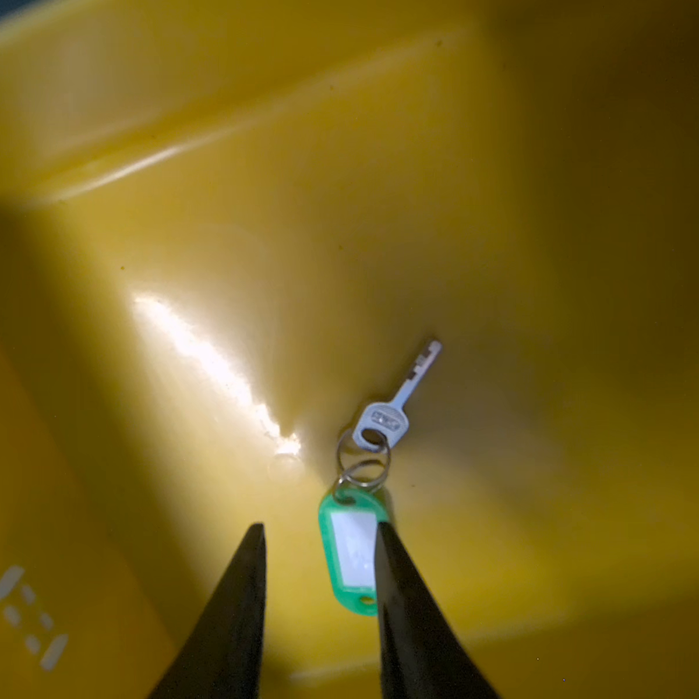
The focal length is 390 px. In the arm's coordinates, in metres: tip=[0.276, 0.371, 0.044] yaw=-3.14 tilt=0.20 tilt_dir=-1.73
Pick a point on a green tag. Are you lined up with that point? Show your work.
Green tag: pixel (348, 522)
Going straight down, the gripper lands at: (308, 487)
Error right in the picture ≈ 0.012 m
Error up in the picture ≈ -0.009 m
Picture right, in the arm's axes = (cos(yaw), sin(yaw)) = (cos(-3.14), sin(-3.14)) = (-1.000, -0.002)
Picture up, in the arm's axes = (-sin(yaw), cos(yaw)) = (0.002, -1.000)
Move = error right · picture right + error up · picture up = 0.012 · (-1.000, -0.002) + (-0.009) · (0.002, -1.000) = (-0.012, 0.009) m
Goal = tip + move = (0.276, 0.371) + (-0.012, 0.009) = (0.264, 0.380) m
Length of the move = √((-0.012)² + 0.009²) = 0.015 m
Lined up (within 0.02 m)? 0.015 < 0.02, so yes
